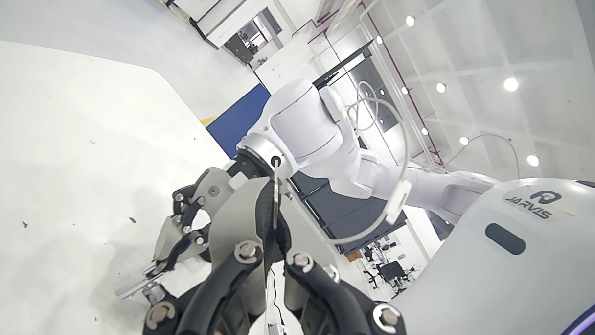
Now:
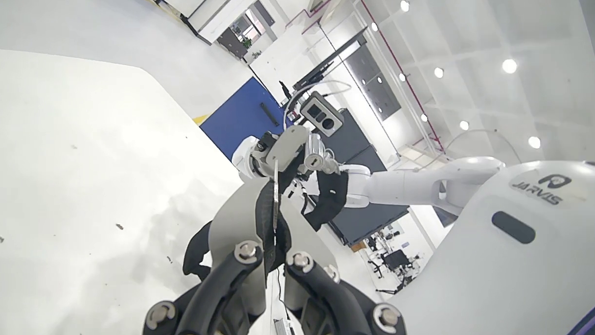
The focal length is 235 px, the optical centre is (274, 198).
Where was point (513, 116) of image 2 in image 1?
[512, 133]
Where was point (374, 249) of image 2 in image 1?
[370, 259]
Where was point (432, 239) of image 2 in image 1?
[428, 251]
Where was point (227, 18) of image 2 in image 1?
[235, 24]
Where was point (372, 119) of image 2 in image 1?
[373, 129]
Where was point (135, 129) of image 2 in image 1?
[147, 128]
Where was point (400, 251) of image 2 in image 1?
[396, 262]
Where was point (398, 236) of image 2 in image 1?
[394, 248]
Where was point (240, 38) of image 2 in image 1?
[247, 44]
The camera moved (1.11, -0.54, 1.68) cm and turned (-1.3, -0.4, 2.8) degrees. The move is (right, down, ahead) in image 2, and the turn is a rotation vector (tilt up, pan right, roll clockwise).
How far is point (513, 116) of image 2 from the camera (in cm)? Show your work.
Match in image 1: (512, 133)
Lens distortion: too large to triangulate
Estimated depth: about 388.7 cm
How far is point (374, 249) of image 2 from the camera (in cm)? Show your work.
Match in image 1: (370, 259)
Lens distortion: small
Without the rotation = (370, 259) rotated by (1.3, 0.4, -2.8) degrees = (374, 249)
Disparity in x = 374 - 374 = 0 px, too small to triangulate
Estimated depth: about 631.7 cm
